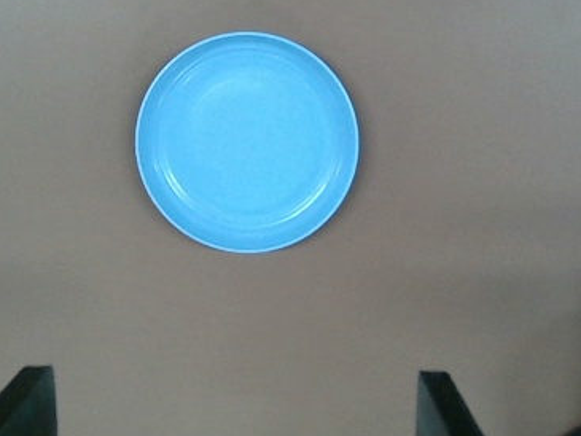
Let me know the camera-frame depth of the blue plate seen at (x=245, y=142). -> 22.2 inches.
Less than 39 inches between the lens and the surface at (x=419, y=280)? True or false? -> True.
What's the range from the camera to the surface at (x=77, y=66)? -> 21.7 inches.
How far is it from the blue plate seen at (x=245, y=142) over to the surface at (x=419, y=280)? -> 8.4 inches.
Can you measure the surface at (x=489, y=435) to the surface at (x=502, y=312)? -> 5.2 inches.
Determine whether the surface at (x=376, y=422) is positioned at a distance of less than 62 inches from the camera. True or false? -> True.
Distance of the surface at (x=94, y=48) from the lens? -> 21.5 inches.
